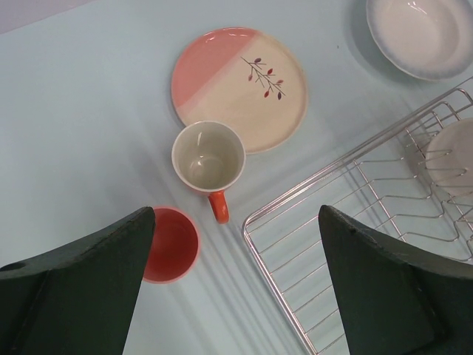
Estimate the mug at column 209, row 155's position minus the fingertip point, component-wise along the camera axes x right, y down, z forward, in m. Answer: (-0.040, -0.052, 0.266)
